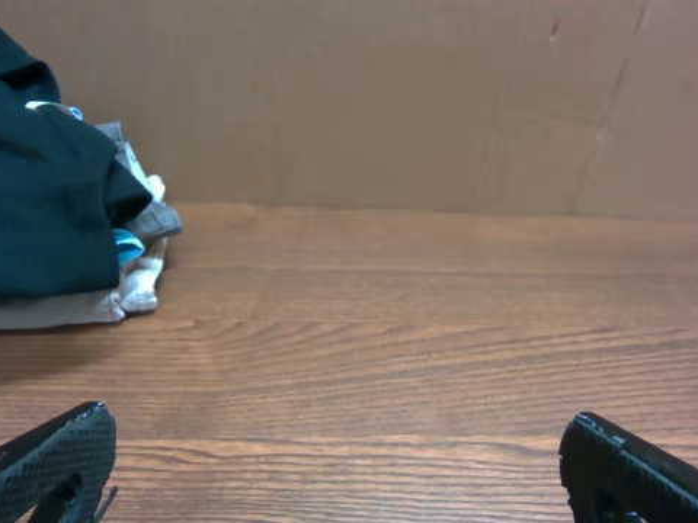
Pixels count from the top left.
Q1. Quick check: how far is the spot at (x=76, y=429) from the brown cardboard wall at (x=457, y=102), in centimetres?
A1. 55.4 centimeters

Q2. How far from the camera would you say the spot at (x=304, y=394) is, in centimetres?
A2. 33.0 centimeters

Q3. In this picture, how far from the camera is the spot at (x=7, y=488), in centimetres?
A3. 6.5 centimeters

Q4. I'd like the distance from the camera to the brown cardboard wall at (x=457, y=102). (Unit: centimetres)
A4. 56.0 centimeters

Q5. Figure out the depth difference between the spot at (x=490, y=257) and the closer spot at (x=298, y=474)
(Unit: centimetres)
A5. 25.0 centimeters

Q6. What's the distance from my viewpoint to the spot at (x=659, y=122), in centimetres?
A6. 59.1 centimeters

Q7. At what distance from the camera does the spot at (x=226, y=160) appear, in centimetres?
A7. 58.0 centimeters

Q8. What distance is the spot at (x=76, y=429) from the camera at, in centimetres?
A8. 8.2 centimeters

